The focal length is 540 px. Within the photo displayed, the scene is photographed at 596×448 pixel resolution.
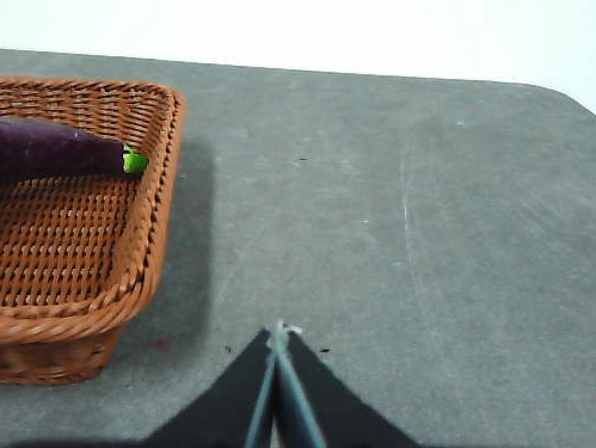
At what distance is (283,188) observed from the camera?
0.44 meters

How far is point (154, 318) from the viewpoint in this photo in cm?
30.0

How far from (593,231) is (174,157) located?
0.33 meters

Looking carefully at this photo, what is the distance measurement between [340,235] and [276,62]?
0.40 meters

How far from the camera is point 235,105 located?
59.0 cm

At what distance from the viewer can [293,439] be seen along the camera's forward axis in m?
0.10

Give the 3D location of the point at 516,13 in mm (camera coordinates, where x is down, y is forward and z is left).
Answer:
(-267, 701, -277)

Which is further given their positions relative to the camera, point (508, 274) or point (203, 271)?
point (508, 274)

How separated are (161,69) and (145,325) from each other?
45.7 centimetres

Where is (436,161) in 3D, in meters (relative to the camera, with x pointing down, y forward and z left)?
(-0.059, 0.517, -0.131)

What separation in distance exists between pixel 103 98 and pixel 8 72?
10.31 inches

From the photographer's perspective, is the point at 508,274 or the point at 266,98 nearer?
the point at 508,274

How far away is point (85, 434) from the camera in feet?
0.77

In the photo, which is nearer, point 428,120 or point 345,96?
point 428,120

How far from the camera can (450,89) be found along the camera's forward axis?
72.2cm

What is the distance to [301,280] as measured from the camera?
1.130 ft

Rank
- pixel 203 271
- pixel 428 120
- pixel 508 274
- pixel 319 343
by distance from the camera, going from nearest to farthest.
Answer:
pixel 319 343 → pixel 203 271 → pixel 508 274 → pixel 428 120

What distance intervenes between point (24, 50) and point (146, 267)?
57.3 centimetres

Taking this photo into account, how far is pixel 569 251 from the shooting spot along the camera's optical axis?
403mm

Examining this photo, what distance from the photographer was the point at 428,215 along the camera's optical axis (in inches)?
16.88

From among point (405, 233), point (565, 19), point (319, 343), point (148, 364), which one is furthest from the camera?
point (565, 19)

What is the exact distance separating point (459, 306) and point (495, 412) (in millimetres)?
80

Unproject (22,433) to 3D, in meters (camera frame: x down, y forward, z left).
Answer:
(0.092, 0.232, 0.121)
